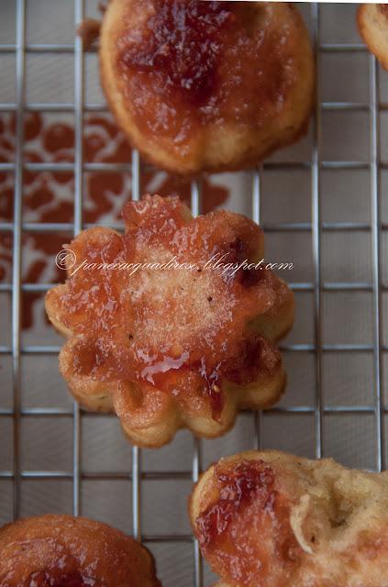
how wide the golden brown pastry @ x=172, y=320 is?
6.7 centimetres

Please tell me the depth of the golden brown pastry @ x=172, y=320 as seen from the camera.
31.2 centimetres

